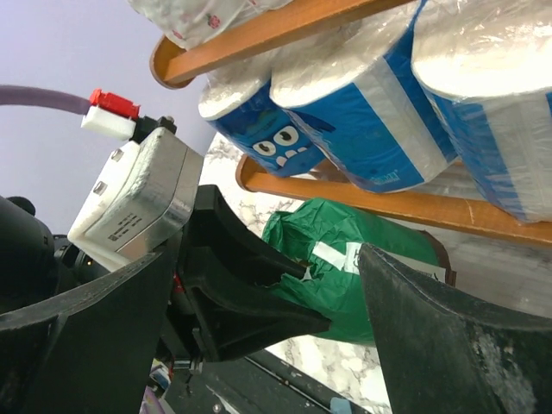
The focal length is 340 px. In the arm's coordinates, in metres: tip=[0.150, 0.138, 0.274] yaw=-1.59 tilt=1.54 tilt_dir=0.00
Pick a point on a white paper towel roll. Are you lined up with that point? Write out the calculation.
White paper towel roll: pixel (354, 94)
Where the gripper would land if lowered vertically: (264, 253)
Gap right in the picture ≈ 0.052 m
Gap up in the picture ≈ 0.082 m
Picture right, in the arm's axes = (cos(yaw), sin(yaw)) = (cos(-1.59), sin(-1.59)) = (-0.019, -1.000)
Picture up, in the arm's axes = (-sin(yaw), cos(yaw)) = (1.000, -0.019)
Move = gap right × picture right + gap up × picture up = 0.052 × (-0.019, -1.000) + 0.082 × (1.000, -0.019) = (0.081, -0.054) m
New position = tip + move = (0.150, 0.138) + (0.081, -0.054) = (0.231, 0.084) m
Length of the move = √(0.081² + (-0.054)²) = 0.097 m
Lined up (within 0.02 m)? 0.097 ≥ 0.02, so no
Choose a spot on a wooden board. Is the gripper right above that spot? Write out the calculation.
Wooden board: pixel (461, 215)
Where the gripper would land if lowered vertically: (264, 253)
Gap right in the picture ≈ 0.065 m
Gap up in the picture ≈ 0.046 m
Picture right, in the arm's axes = (cos(yaw), sin(yaw)) = (cos(-1.59), sin(-1.59)) = (-0.019, -1.000)
Picture up, in the arm's axes = (-sin(yaw), cos(yaw)) = (1.000, -0.019)
Move = gap right × picture right + gap up × picture up = 0.065 × (-0.019, -1.000) + 0.046 × (1.000, -0.019) = (0.045, -0.066) m
New position = tip + move = (0.150, 0.138) + (0.045, -0.066) = (0.195, 0.072) m
Length of the move = √(0.045² + (-0.066)²) = 0.080 m
Lined up (within 0.02 m)? 0.080 ≥ 0.02, so no
